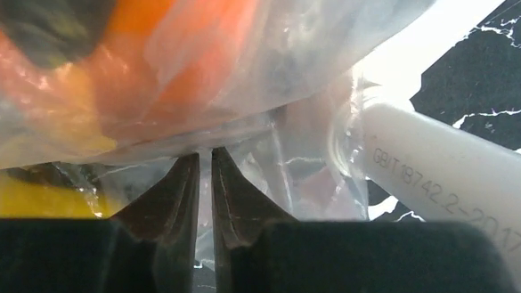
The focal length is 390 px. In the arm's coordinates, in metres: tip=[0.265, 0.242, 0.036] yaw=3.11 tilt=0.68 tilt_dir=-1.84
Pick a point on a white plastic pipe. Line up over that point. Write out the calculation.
White plastic pipe: pixel (459, 179)
Spot straight below the gripper: (199, 145)
Error right in the image ≈ 0.044 m
Error up in the image ≈ 0.016 m, ignoring height (the point only appears below the landing spot because of the viewpoint)
Image right, in the arm's axes = (cos(yaw), sin(yaw)) = (cos(3.11), sin(3.11)) = (-1.000, 0.032)
Image up, in the arm's axes = (-sin(yaw), cos(yaw)) = (-0.032, -1.000)
Move = error right × image right + error up × image up = 0.044 × (-1.000, 0.032) + 0.016 × (-0.032, -1.000) = (-0.045, -0.015) m
Goal = tip + move = (0.265, 0.242) + (-0.045, -0.015) = (0.220, 0.227) m
Distance to move = √((-0.045)² + (-0.015)²) = 0.047 m
Lined up already (within 0.02 m)? 0.047 ≥ 0.02, so no
